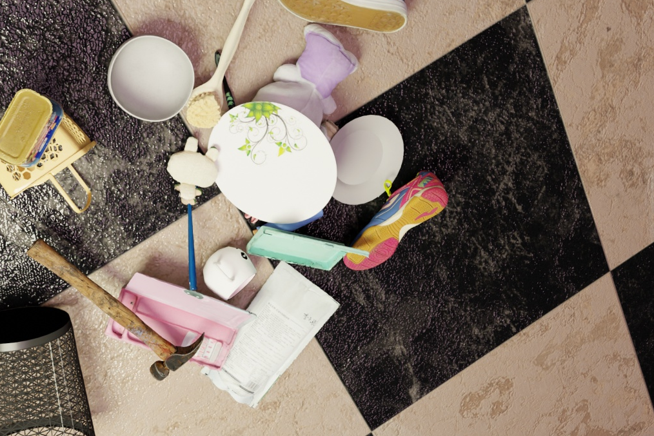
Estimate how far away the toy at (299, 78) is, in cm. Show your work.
Endpoints: (315, 23), (257, 101)
True size ≈ 16.5 cm
Size in pixels = √((315 - 257)² + (101 - 23)²) = 97 px
Focal length ≈ 590 px
Depth = focal length · true size / size in pixels = 590 · 16.5 / 97 = 100.4 cm
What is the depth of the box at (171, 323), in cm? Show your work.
Endpoints: (118, 299), (234, 338)
True size ≈ 22.1 cm
Size in pixels = √((234 - 118)² + (338 - 299)²) = 122 px
Depth = focal length · true size / size in pixels = 590 · 22.1 / 122 = 106.9 cm
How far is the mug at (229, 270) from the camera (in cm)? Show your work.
Endpoints: (209, 289), (246, 253)
True size ≈ 9.1 cm
Size in pixels = √((246 - 209)² + (289 - 253)²) = 52 px
Depth = focal length · true size / size in pixels = 590 · 9.1 / 52 = 103.2 cm
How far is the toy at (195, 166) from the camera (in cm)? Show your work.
Endpoints: (218, 151), (179, 195)
True size ≈ 10.1 cm
Size in pixels = √((218 - 179)² + (195 - 151)²) = 59 px
Depth = focal length · true size / size in pixels = 590 · 10.1 / 59 = 101.0 cm
